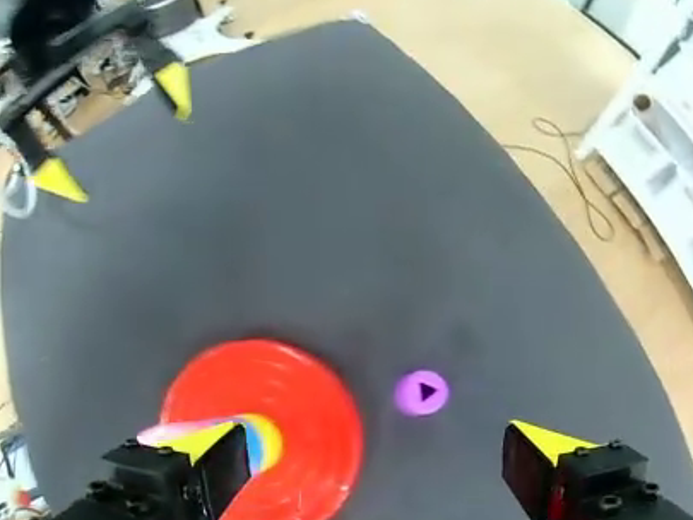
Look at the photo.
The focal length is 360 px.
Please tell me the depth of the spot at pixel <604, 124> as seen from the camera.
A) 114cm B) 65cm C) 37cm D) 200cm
A
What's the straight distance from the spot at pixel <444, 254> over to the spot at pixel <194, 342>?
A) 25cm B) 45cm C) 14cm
A
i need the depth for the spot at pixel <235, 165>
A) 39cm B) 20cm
A
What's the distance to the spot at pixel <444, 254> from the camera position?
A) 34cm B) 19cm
A
